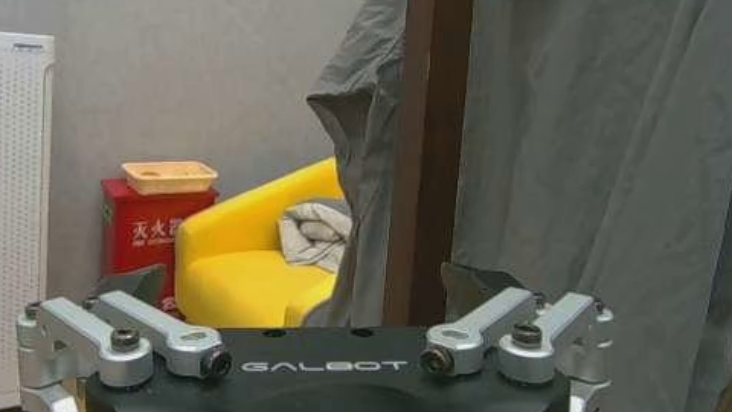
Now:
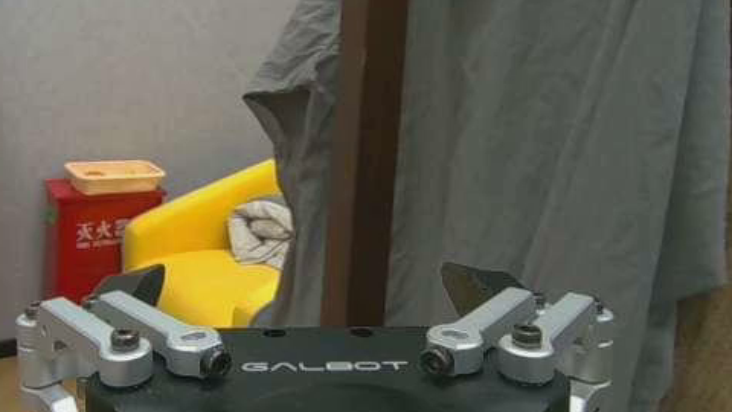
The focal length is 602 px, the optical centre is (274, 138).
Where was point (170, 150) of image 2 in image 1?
[222, 152]
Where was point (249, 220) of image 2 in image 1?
[299, 222]
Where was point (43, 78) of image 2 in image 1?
[102, 81]
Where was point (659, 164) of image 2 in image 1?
[721, 168]
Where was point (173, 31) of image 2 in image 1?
[226, 36]
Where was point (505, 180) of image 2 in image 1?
[567, 183]
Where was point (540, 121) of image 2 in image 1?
[602, 127]
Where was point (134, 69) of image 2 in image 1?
[189, 73]
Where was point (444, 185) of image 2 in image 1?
[506, 187]
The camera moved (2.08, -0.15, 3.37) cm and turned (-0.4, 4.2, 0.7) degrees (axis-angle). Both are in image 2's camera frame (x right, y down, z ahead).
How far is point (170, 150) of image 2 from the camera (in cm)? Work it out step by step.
Match in image 1: (222, 152)
Lens distortion: small
Without the rotation = (222, 152) rotated by (0.4, -4.2, -0.7) degrees = (177, 149)
Disparity in x = 177 - 170 = 7 px, too small to triangulate
Depth by eye ≈ 217.9 cm
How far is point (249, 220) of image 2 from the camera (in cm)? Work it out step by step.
Match in image 1: (299, 222)
Lens distortion: small
Without the rotation = (299, 222) rotated by (0.4, -4.2, -0.7) degrees = (256, 218)
Disparity in x = 256 - 249 = 7 px, too small to triangulate
Depth by eye ≈ 194.5 cm
